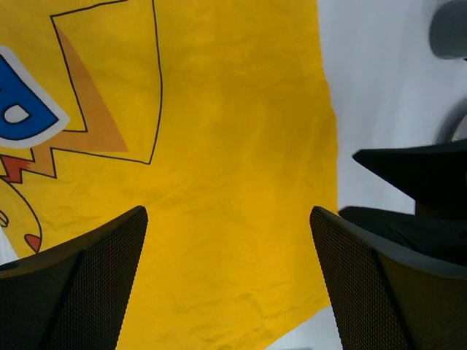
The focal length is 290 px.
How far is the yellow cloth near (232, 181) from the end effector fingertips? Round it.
About 0.20 m.
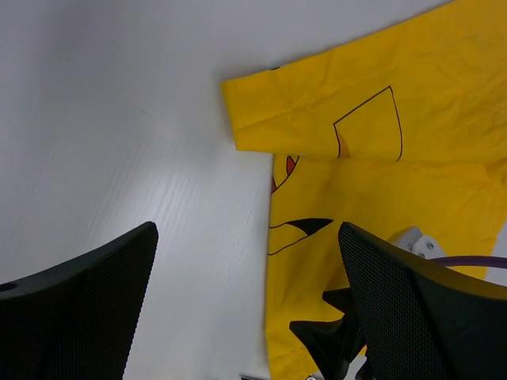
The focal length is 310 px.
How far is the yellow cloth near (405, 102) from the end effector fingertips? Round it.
About 0.31 m.
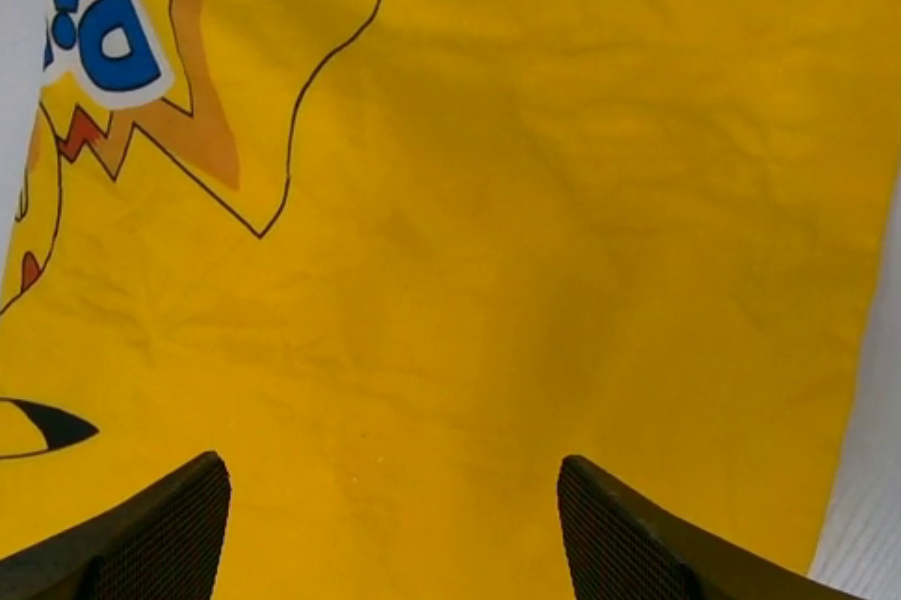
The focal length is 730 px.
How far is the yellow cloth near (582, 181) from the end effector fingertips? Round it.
About 0.17 m.
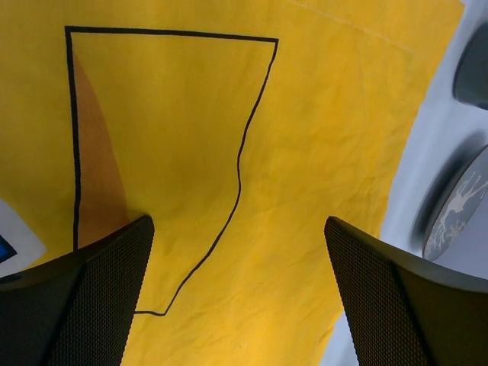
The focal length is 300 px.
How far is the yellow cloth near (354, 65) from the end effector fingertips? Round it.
About 0.12 m.
